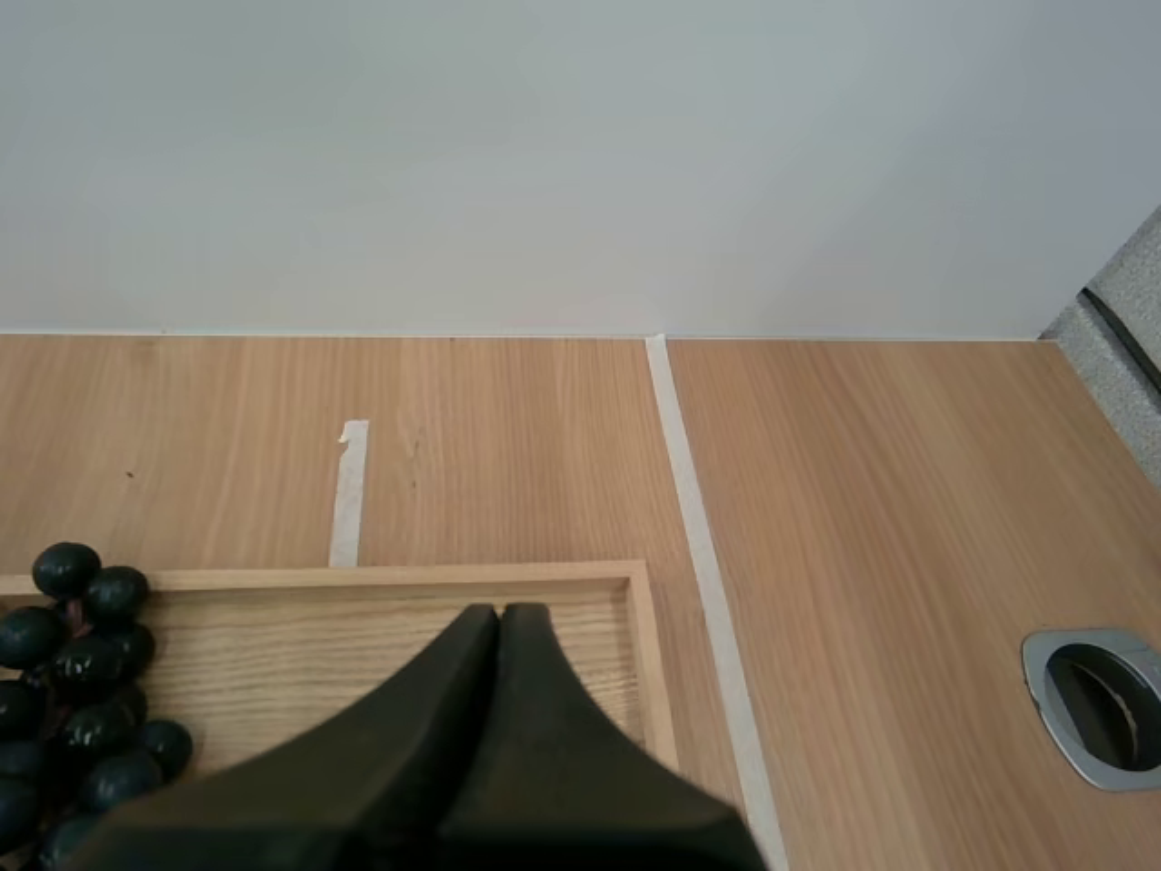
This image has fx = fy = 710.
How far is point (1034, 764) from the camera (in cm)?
29.3
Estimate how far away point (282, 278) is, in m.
0.351
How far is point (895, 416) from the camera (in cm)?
39.9
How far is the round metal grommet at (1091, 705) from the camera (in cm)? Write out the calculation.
Physical size ≈ 7.2 cm
Edge pixels: (1091, 630), (1091, 784)
Apparent size = 784 - 630 = 154 px
Depth = focal length × physical size / apparent size = 710 × 7.2 / 154 = 33.2 cm
